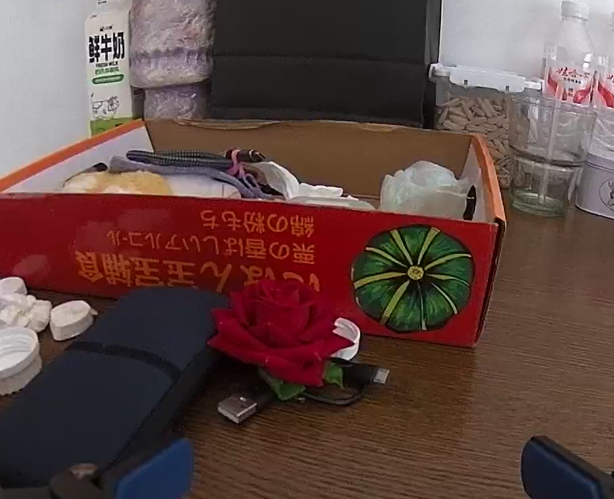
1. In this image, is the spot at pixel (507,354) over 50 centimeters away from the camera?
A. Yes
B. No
B
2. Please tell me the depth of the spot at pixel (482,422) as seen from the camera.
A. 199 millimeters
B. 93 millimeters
A
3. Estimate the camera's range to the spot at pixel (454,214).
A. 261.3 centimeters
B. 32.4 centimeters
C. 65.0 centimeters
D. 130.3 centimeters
B
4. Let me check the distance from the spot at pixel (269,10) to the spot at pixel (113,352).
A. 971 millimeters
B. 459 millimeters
B
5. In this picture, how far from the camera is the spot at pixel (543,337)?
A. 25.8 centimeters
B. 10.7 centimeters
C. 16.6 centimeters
A
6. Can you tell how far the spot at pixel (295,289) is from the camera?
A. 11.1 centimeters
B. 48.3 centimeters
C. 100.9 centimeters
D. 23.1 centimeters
D
